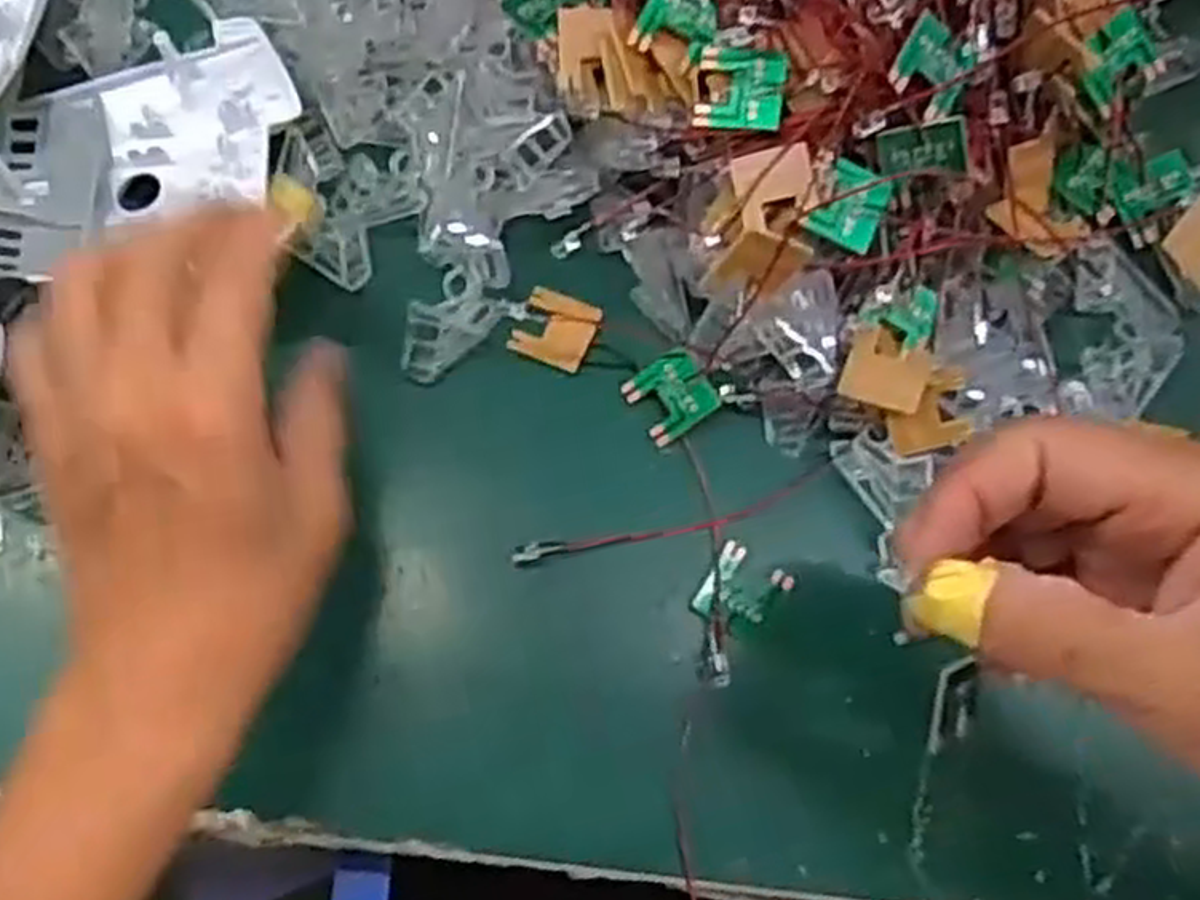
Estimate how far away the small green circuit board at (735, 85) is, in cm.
36.6
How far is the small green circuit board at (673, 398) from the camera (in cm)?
40.1
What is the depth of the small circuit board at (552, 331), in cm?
41.5
